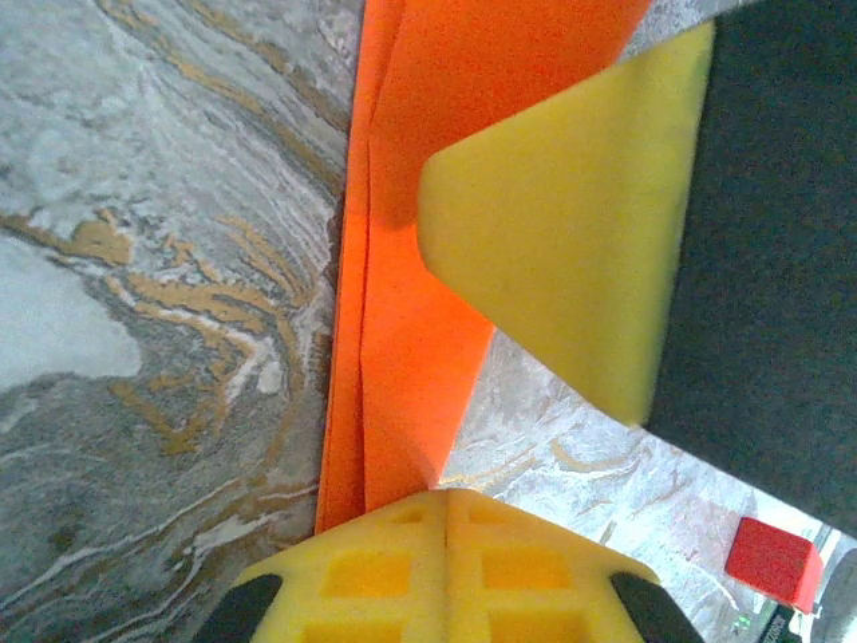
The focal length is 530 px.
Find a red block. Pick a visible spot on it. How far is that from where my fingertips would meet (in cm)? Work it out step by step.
Where the fingertips would meet: pixel (442, 520), depth ≈ 9.3 cm
Red block: pixel (771, 559), depth ≈ 24.5 cm
Forward = object depth − fingertip depth = 24.5 − 9.3 = 15.2 cm
Right of the fingertips ≈ 15.8 cm
Down from the fingertips ≈ 7.7 cm
Straight-line distance = √(forward² + right² + down²) = √(15.2² + 15.8² + 7.7²) = 23.2 cm
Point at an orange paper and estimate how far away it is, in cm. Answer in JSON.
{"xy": [450, 67], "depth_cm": 8.1}
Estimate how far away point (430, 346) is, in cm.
8.9
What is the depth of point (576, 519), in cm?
14.0
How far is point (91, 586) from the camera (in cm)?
6.1
